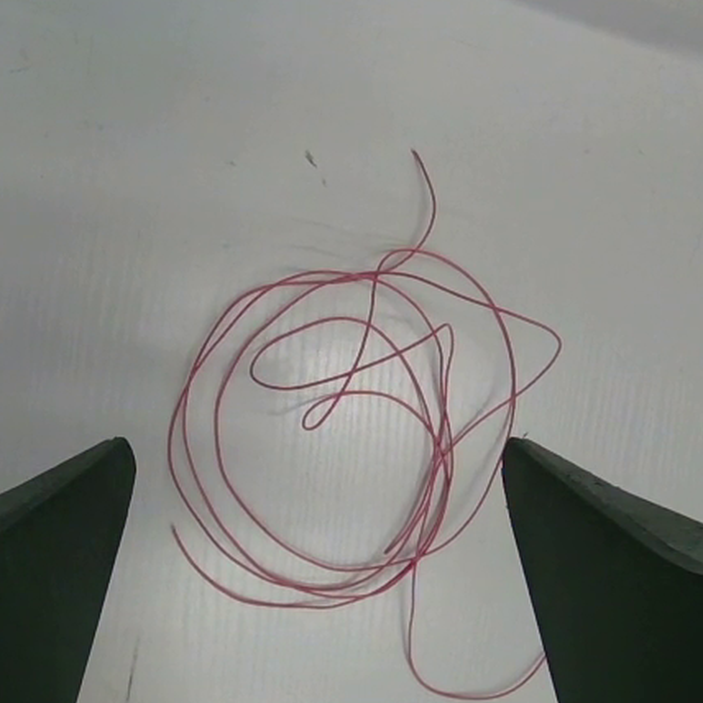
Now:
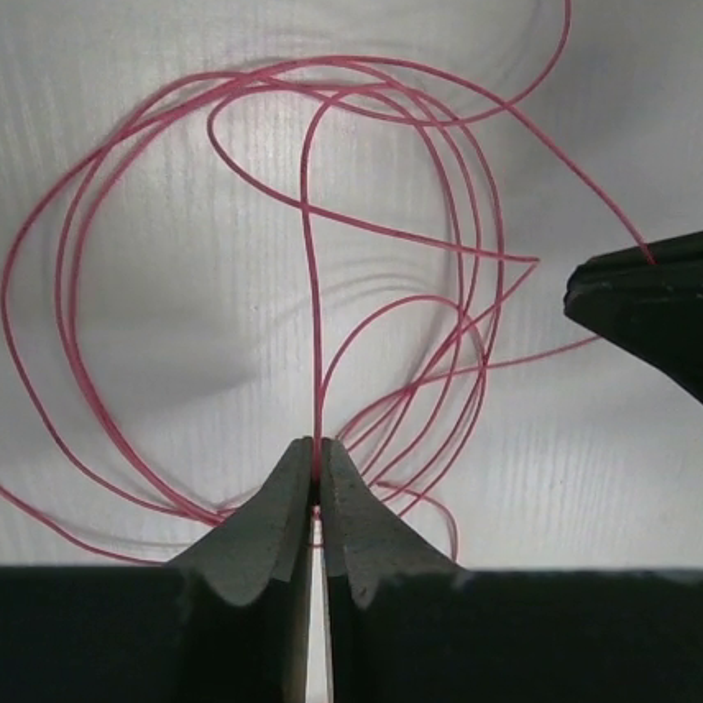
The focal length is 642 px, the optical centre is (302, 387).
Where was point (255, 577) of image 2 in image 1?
on the gripper
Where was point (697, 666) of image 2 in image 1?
on the gripper
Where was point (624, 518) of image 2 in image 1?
out of view
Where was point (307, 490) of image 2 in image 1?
on the gripper
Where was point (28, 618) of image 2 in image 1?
on the gripper
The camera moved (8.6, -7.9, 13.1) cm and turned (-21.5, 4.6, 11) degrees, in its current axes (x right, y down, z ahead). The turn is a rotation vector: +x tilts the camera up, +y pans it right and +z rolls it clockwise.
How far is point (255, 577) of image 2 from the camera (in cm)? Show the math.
In image 1: it moves with the camera, so can't triangulate
Depth by eye ≈ 7.2 cm
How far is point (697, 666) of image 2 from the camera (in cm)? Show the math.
In image 1: it moves with the camera, so can't triangulate
Depth by eye ≈ 2.8 cm
